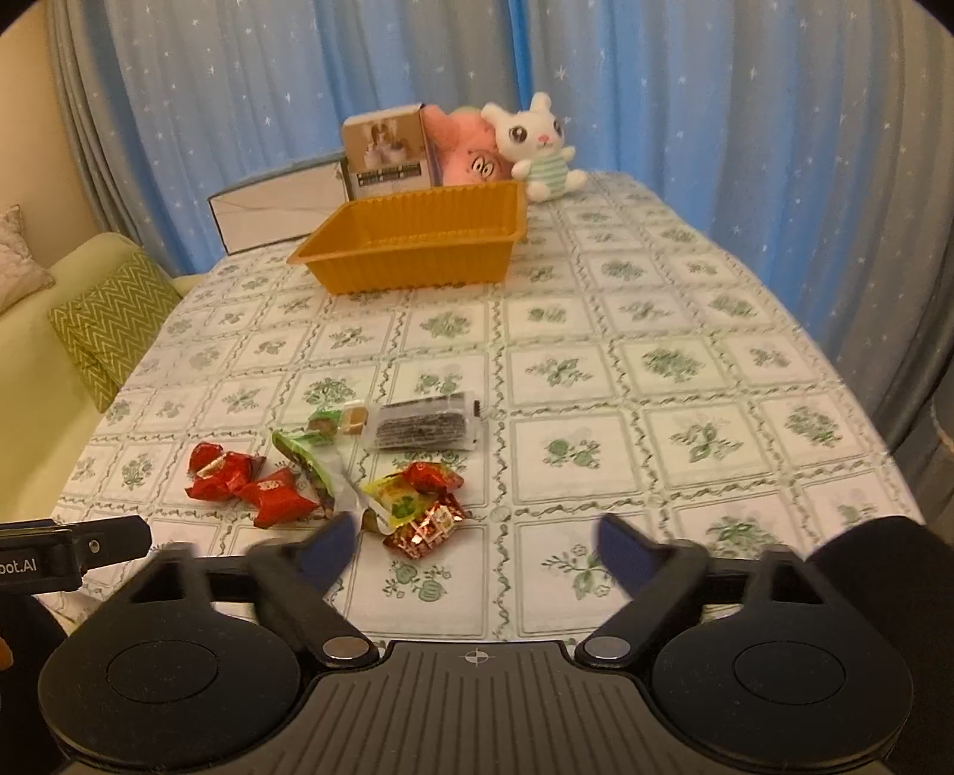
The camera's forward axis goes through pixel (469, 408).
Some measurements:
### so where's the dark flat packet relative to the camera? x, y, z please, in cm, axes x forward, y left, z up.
(32.1, 3.6, -0.7)

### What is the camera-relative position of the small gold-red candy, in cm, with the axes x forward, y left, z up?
(26.3, 2.6, -7.0)

